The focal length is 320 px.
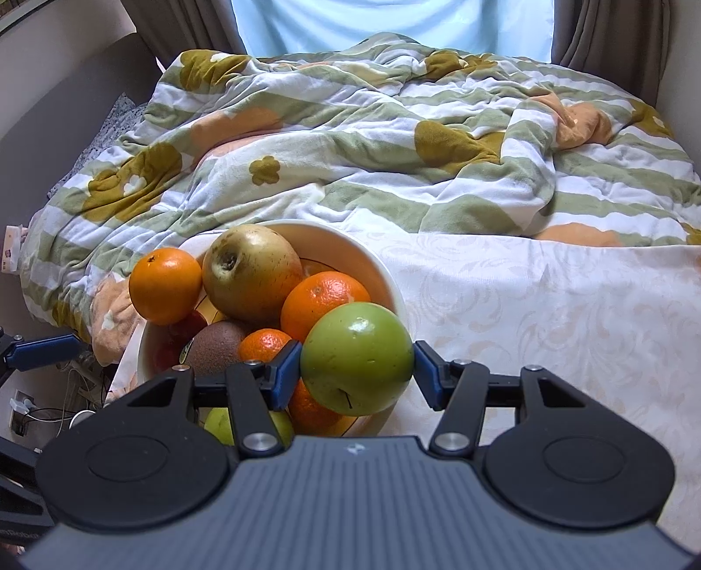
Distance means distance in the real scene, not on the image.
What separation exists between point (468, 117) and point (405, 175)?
249mm

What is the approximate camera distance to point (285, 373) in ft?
0.346

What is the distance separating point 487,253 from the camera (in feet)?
0.807

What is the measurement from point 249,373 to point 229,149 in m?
0.682

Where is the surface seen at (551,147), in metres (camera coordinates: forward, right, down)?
(0.528, 0.392, -0.241)

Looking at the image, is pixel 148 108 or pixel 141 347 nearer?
pixel 141 347

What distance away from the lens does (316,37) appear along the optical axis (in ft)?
3.661

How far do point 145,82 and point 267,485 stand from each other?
1.579 m

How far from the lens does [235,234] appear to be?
203mm

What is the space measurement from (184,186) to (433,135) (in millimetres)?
580

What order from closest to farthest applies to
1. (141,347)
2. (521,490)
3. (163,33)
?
(521,490) → (141,347) → (163,33)

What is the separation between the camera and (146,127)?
0.760m

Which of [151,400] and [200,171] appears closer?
[151,400]

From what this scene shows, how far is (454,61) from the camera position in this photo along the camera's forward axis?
0.791 m

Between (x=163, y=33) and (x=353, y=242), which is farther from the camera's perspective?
(x=163, y=33)

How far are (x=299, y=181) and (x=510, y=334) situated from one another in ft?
1.634

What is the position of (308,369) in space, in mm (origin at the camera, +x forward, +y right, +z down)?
(124, -18, 39)

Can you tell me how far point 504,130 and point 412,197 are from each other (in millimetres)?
288

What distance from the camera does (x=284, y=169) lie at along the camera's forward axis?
59.7 centimetres

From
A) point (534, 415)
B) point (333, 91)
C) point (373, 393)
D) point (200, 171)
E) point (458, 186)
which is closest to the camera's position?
point (534, 415)

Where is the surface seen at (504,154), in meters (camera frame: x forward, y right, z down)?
(0.490, 0.256, -0.196)

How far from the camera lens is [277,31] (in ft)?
3.657

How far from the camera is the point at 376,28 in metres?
1.043
